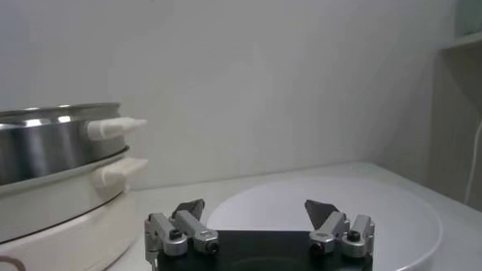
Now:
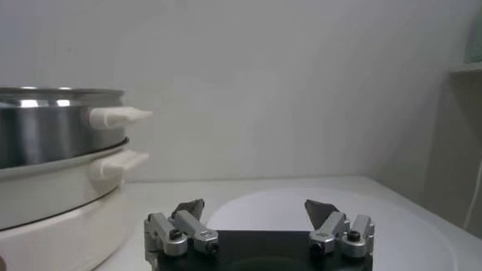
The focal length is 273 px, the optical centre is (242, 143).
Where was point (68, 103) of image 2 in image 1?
[69, 118]
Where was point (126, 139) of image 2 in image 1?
[126, 147]
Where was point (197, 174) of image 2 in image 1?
[201, 175]
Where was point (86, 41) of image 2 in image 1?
[84, 60]
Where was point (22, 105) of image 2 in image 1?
[27, 125]
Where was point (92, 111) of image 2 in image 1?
[89, 124]
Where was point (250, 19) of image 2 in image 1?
[236, 21]
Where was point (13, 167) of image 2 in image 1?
[23, 180]
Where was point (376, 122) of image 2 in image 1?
[371, 108]
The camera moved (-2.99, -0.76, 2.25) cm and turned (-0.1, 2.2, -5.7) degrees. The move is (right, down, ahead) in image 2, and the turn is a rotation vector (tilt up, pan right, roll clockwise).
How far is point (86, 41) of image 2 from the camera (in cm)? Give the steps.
Same point in image 1: (84, 60)
Lens distortion: small
Without the rotation = (84, 60) rotated by (0.1, -2.2, 5.7) degrees = (79, 41)
Disparity in x = 79 - 86 = -7 px, too small to triangulate
Depth by eye ≈ 63.7 cm
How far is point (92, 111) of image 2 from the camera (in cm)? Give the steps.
Same point in image 1: (89, 124)
Lens distortion: small
Without the rotation = (89, 124) rotated by (0.1, -2.2, 5.7) degrees = (78, 107)
Disparity in x = 78 - 92 = -14 px
Pixels from centre = 78 - 242 = -164 px
Depth = (focal length * move right - pixels from centre * move ahead) / disparity = (273 * (-2.99) - (-164) * 2.25) / (-14) = (-816.27 - (-369)) / (-14) = -447.27 / (-14) = 31.9 cm
